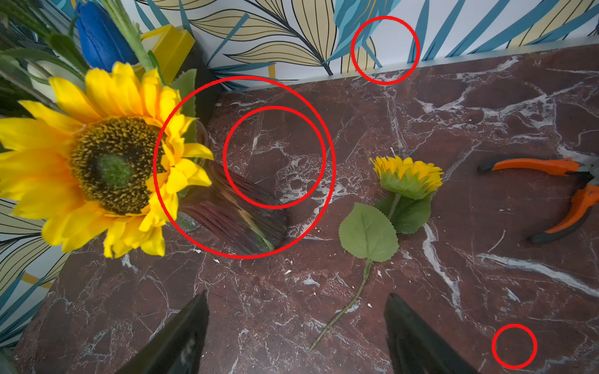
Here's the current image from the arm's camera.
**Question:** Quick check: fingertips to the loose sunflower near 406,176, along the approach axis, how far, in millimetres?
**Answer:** 190 millimetres.

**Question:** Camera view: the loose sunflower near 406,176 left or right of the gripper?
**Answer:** Right.

